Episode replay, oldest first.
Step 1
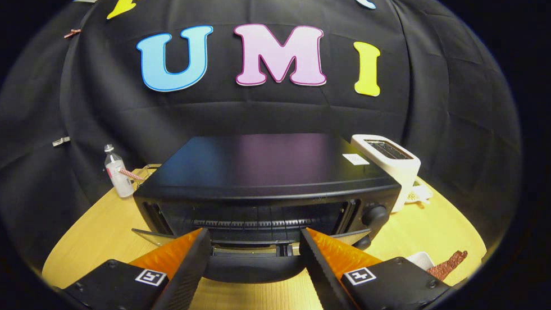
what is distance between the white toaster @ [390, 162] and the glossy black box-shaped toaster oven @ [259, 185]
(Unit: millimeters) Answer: approx. 281 mm
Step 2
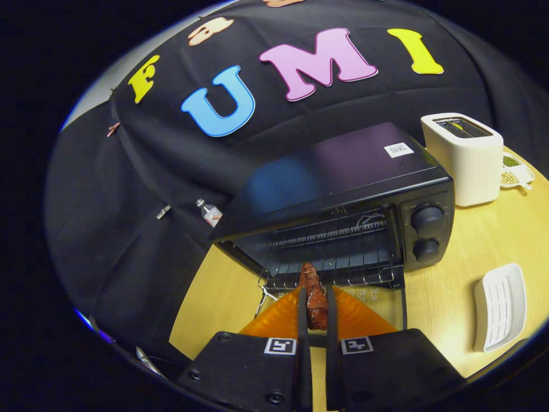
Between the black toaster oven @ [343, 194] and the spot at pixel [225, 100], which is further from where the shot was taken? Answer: the spot at pixel [225, 100]
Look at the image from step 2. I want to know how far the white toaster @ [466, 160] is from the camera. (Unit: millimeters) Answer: approx. 165 mm
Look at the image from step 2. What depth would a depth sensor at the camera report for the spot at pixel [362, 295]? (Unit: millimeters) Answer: approx. 242 mm
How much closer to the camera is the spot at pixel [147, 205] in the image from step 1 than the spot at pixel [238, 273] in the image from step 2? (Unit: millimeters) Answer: 303 mm
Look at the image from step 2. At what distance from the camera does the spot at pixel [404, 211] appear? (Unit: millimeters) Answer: approx. 146 mm
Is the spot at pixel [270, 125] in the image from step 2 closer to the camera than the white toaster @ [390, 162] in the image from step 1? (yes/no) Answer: no
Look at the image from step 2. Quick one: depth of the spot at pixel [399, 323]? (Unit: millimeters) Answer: approx. 168 mm
